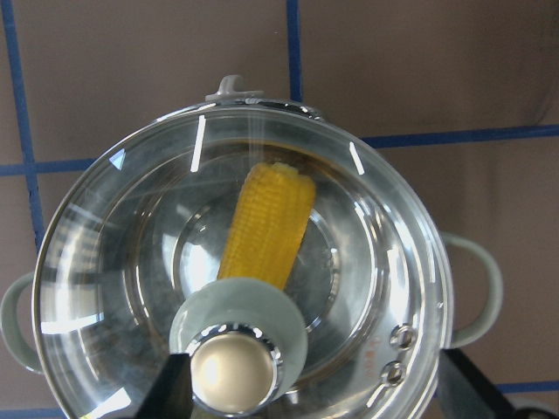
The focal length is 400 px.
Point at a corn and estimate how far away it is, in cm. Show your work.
Position in the image: (276, 198)
Edge pixels: (234, 215), (302, 237)
Size in pixels = sqrt((302 - 234)^2 + (237 - 215)^2) = 71 px
Real size ≈ 4.9 cm
Depth = focal length * real size / size in pixels = 400 * 4.9 / 71 = 27.6 cm
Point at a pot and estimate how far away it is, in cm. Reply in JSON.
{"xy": [136, 236], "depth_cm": 28.1}
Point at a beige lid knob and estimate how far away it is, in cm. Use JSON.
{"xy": [231, 366], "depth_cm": 17.1}
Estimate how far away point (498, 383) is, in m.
0.38
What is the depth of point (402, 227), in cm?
23.2
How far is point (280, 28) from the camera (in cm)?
33.2
